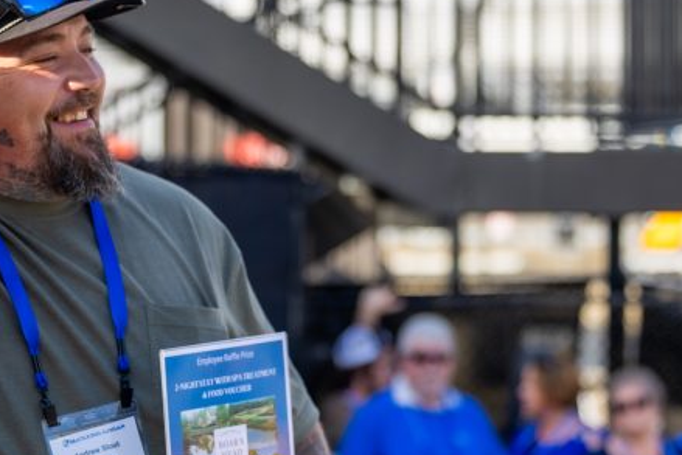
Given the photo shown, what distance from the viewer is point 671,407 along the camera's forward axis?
9219mm

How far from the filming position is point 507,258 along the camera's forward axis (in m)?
33.5

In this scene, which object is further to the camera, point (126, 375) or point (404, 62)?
point (404, 62)

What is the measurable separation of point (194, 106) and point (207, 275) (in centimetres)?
802

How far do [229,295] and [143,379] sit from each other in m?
0.37

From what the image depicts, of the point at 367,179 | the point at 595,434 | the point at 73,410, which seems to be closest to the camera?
the point at 73,410

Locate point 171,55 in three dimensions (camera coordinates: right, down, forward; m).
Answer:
(-0.79, -0.81, 7.87)

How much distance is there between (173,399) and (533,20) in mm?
7077

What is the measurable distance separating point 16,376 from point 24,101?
51 centimetres

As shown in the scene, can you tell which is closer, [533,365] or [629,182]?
[533,365]

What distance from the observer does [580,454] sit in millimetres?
7354

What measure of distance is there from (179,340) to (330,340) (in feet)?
19.0

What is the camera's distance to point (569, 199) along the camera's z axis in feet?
29.0

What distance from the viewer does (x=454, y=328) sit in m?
9.04

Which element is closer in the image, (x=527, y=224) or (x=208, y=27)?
(x=208, y=27)

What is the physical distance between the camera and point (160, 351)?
101 inches

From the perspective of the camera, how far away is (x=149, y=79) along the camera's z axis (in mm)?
10006

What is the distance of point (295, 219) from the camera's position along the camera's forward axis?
7017 mm

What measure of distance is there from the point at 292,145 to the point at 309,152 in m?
0.11

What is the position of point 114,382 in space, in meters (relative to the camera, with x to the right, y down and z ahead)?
(-0.35, 0.24, 2.61)

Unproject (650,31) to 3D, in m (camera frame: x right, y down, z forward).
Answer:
(1.80, -1.14, 9.99)

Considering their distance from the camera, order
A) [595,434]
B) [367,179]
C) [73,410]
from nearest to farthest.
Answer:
[73,410]
[595,434]
[367,179]

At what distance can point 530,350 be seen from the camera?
792cm
